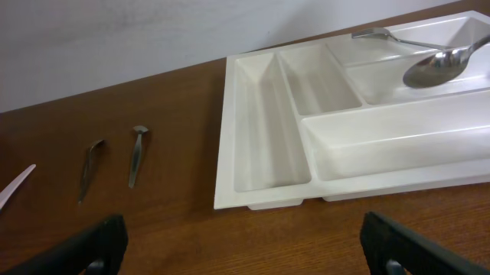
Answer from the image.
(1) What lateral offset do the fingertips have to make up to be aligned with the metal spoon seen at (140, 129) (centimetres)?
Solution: 17.5 centimetres to the left
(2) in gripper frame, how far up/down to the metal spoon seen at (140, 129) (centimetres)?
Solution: 9.5 centimetres down
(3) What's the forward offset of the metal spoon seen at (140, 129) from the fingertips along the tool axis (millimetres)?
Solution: about 303 millimetres
